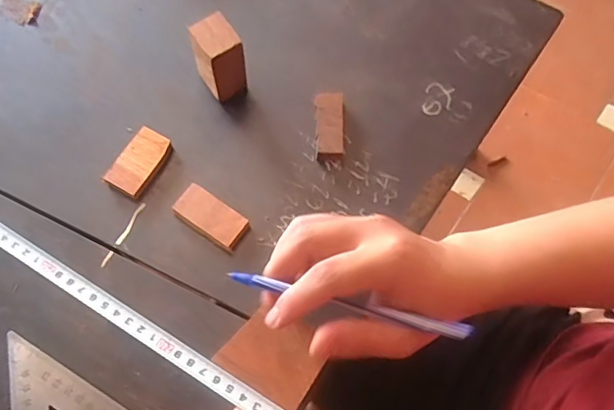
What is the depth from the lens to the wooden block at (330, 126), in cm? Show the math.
Opposite edges: (328, 92), (330, 159)
Actual size across the line of sight ≈ 5.3 cm
Size in the image = √((330 − 328)² + (159 − 92)²) = 67 px
Focal length ≈ 530 px
Depth = focal length × actual size / size in the image = 530 × 5.3 / 67 = 41.9 cm
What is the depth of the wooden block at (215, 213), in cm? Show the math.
Opposite edges: (180, 195), (241, 238)
Actual size across the line of sight ≈ 5.6 cm
Size in the image = √((241 − 180)² + (238 − 195)²) = 75 px
Depth = focal length × actual size / size in the image = 530 × 5.6 / 75 = 39.6 cm
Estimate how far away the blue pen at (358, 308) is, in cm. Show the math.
Opposite edges: (229, 277), (470, 334)
Actual size across the line of sight ≈ 14.2 cm
Size in the image = √((470 − 229)² + (334 − 277)²) = 248 px
Depth = focal length × actual size / size in the image = 530 × 14.2 / 248 = 30.3 cm
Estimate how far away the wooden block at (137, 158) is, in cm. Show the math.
Opposite edges: (160, 134), (118, 190)
Actual size across the line of sight ≈ 5.6 cm
Size in the image = √((160 − 118)² + (190 − 134)²) = 70 px
Depth = focal length × actual size / size in the image = 530 × 5.6 / 70 = 42.4 cm
